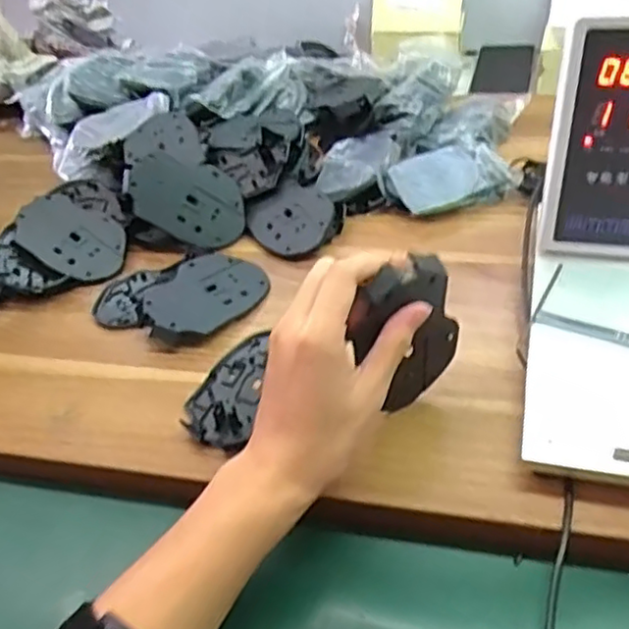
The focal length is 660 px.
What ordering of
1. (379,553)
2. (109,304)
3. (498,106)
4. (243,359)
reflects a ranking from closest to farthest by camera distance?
(379,553) → (243,359) → (109,304) → (498,106)

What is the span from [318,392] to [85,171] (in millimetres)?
507

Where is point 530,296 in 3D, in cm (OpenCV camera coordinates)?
(16.0, -1.3, 48.9)

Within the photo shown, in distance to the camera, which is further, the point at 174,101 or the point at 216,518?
the point at 174,101

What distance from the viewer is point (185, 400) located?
471 millimetres

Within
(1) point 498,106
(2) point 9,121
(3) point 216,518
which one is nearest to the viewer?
(3) point 216,518

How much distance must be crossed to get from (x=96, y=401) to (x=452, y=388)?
25.7 cm

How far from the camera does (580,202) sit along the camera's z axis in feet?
1.62

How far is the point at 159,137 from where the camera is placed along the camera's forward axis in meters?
0.69

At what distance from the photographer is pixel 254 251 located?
1.999ft

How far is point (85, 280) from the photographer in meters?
0.59

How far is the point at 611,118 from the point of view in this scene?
0.45m

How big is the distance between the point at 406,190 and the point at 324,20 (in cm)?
61.0

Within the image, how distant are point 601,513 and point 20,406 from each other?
40.3 cm

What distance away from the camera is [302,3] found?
3.640ft

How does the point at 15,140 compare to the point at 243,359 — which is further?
the point at 15,140

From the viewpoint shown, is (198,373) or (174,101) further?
(174,101)

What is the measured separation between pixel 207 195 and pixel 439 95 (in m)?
0.30

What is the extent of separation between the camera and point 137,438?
453 millimetres

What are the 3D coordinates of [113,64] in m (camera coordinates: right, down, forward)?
(-0.249, -0.310, 0.823)

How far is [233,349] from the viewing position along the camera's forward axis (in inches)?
20.10

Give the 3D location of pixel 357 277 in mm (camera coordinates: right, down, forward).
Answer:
(24, -21, 366)

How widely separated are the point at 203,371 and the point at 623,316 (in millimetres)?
312
